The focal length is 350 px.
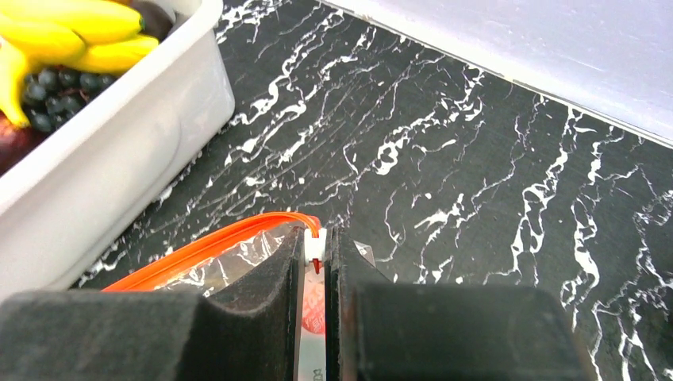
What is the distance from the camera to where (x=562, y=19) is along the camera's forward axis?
0.364 m

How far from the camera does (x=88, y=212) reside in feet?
0.968

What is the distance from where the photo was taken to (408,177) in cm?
37.0

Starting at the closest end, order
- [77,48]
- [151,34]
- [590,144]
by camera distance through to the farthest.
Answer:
[77,48]
[151,34]
[590,144]

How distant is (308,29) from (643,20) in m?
0.373

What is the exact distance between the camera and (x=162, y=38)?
333mm

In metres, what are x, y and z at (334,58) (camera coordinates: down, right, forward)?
(-0.180, -0.003, 0.456)

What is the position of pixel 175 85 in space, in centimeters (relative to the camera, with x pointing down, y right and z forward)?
(-9.6, -14.3, 30.3)

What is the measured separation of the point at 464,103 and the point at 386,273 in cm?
22.8

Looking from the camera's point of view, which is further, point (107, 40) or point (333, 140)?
point (333, 140)

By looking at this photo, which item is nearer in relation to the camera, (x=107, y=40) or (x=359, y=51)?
(x=107, y=40)

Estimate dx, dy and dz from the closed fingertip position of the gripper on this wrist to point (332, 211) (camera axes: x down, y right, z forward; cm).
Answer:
(0.1, 0.3, 20.8)

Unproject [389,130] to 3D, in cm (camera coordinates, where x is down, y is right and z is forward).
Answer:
(-7.4, 6.1, 39.9)

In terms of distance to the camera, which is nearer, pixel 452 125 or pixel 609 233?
pixel 609 233

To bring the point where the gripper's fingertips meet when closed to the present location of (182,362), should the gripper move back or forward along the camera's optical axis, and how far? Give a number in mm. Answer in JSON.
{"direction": "back", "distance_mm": 114}

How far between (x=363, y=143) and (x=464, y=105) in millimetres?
132

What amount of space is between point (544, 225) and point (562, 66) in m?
0.199

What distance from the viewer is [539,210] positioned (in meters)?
0.345

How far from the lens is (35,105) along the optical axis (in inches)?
13.92

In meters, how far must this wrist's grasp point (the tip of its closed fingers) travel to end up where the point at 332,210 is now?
0.209

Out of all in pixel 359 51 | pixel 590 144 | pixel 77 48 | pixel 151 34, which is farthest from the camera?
pixel 359 51

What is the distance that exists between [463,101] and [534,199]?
14.1 cm

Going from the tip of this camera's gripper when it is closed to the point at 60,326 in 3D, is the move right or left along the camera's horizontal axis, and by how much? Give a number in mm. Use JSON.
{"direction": "left", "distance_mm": 18}

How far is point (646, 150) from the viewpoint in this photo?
369 mm

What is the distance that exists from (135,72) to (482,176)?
0.335m

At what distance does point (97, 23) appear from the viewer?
0.289m

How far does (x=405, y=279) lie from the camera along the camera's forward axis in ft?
1.058
